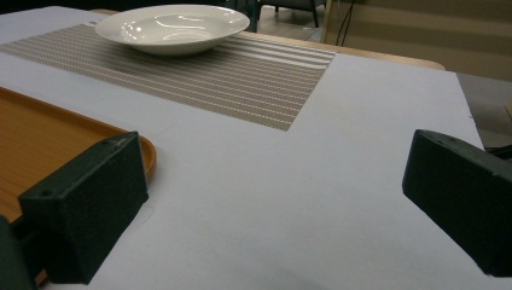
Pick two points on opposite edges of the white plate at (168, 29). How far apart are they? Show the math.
Actual size ≈ 19.4 cm
Opposite edges: (96, 30), (244, 30)
Size in the image = 244 − 96 = 148 px
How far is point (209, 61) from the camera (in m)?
0.36
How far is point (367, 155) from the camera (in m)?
0.21
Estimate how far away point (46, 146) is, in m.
0.20
